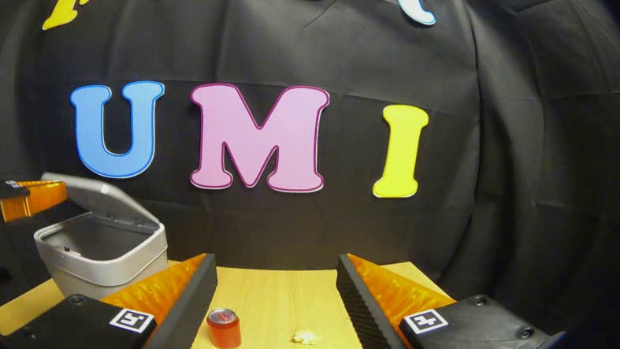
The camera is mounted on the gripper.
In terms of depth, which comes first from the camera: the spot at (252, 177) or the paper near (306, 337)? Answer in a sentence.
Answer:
The paper near (306, 337) is closer to the camera.
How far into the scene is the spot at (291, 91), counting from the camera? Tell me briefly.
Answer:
Around 71 cm.
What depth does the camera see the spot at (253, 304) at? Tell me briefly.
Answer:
64 cm, roughly.
